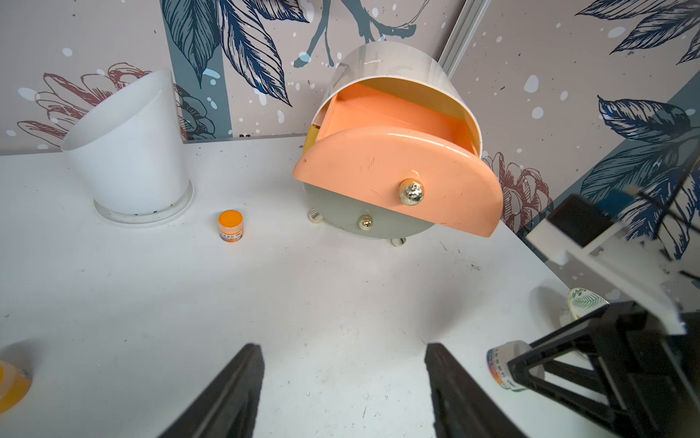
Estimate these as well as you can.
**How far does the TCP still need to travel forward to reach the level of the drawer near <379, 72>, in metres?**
Approximately 0.24 m.

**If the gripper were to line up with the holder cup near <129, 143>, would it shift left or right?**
It's left for the holder cup near <129, 143>.

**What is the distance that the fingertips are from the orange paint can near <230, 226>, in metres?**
Around 0.30 m, I'd say.

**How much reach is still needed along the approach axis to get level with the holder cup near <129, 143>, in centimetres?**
Roughly 20 cm ahead of the tips.

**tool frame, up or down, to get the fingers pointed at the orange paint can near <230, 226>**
Move the gripper down.

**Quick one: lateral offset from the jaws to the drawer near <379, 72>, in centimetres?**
Maybe 4 cm to the right.

